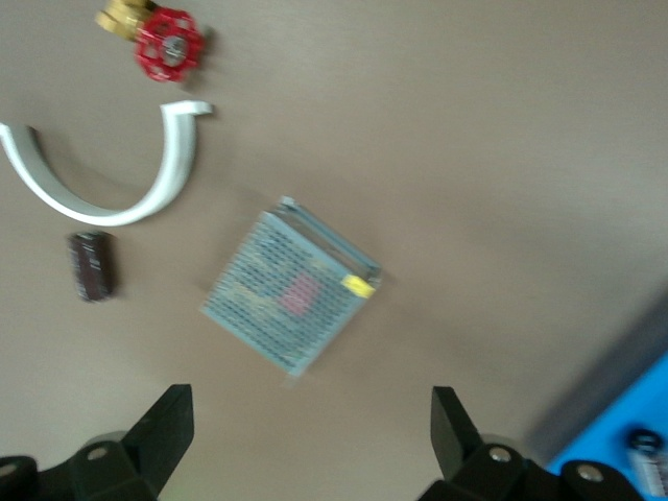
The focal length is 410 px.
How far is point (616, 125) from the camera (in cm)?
28.0
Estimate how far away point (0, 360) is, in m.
0.45
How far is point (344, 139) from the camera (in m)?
0.31
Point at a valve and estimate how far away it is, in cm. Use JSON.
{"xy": [168, 44], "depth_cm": 27.6}
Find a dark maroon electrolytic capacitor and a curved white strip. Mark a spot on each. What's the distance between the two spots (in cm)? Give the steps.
Dark maroon electrolytic capacitor: pixel (92, 266), depth ≈ 36.9 cm
Curved white strip: pixel (108, 217), depth ≈ 35.1 cm
Offset across the image ≈ 5.0 cm
Depth offset = 36.9 - 35.1 = 1.8 cm
Total distance = sqrt(offset across the image^2 + depth offset^2) = sqrt(5.0^2 + 1.8^2) = 5.3 cm
